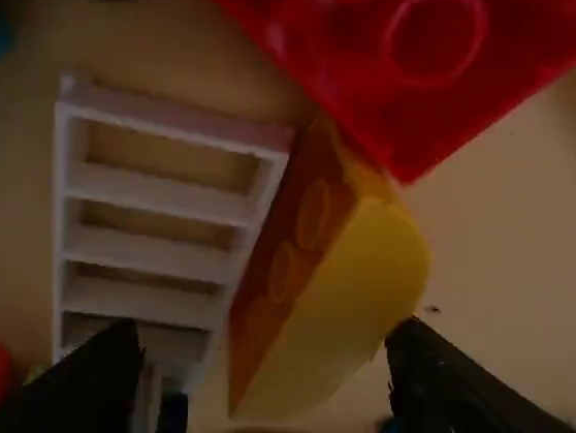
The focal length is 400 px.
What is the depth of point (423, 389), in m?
0.075
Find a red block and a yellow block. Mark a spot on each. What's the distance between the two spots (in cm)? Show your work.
Red block: pixel (388, 30), depth ≈ 5.2 cm
Yellow block: pixel (331, 303), depth ≈ 6.5 cm
Gap across the image ≈ 3.9 cm
Depth gap = 6.5 − 5.2 = 1.3 cm
Total distance = √(gap across the image² + depth gap²) = √(3.9² + 1.3²) = 4.1 cm
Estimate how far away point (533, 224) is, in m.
0.102
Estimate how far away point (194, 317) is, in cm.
9.5
